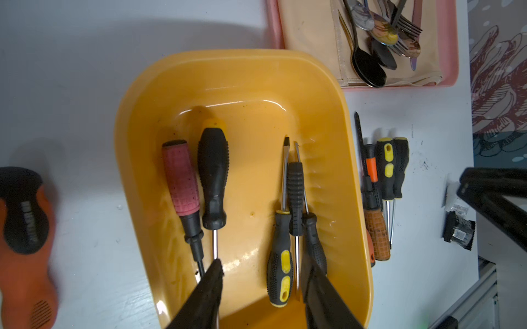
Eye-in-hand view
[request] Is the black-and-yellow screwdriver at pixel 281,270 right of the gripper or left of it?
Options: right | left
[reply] right
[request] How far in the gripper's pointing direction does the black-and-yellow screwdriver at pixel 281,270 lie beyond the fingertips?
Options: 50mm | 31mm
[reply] 50mm
